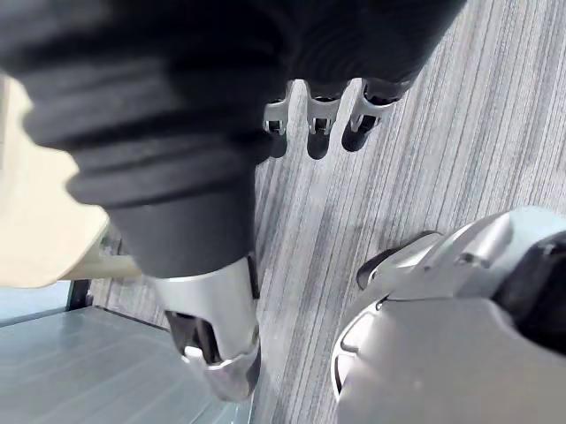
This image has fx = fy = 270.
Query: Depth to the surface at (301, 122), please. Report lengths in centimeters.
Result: ~58.3 cm
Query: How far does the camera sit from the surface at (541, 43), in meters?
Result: ~0.477 m
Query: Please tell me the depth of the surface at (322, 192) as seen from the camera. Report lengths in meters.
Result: ~0.559 m
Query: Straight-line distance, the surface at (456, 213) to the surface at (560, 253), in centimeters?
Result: ~49.1 cm
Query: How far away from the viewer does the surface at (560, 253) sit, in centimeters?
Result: ~7.4 cm
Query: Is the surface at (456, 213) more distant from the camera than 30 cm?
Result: Yes
